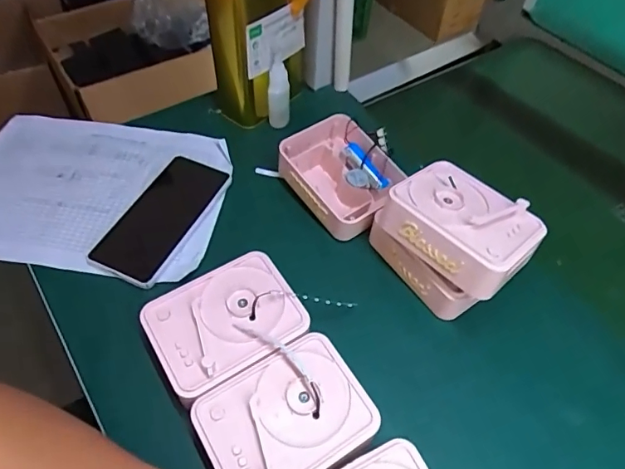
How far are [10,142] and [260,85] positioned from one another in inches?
12.00

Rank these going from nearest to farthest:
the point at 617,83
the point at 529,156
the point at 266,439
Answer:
1. the point at 266,439
2. the point at 617,83
3. the point at 529,156

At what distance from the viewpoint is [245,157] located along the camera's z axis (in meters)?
0.580

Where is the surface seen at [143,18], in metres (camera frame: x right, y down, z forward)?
(-0.466, -0.594, 1.311)

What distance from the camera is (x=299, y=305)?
0.422 m

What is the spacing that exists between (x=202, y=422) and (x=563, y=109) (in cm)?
90.3

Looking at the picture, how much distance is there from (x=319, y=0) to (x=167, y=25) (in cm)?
91.0

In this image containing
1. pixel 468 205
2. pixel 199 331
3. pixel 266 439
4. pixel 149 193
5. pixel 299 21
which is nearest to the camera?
pixel 266 439

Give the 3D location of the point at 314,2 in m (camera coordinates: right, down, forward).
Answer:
(0.003, -0.280, 0.571)

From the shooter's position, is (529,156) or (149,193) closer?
(149,193)

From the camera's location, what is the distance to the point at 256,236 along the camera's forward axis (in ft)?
1.816

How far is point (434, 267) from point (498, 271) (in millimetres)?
57

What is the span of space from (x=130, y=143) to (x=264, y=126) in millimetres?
163

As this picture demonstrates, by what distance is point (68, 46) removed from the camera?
1.163 m

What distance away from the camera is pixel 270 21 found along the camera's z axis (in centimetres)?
53.3

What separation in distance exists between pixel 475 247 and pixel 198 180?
0.307 m

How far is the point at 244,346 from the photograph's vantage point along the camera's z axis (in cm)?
39.8

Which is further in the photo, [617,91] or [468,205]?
[617,91]

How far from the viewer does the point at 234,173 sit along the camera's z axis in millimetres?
568

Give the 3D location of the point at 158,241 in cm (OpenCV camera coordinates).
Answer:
(-15.8, 0.8, 48.6)

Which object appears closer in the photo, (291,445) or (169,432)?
(291,445)

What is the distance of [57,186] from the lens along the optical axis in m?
0.526

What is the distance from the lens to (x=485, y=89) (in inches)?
35.48
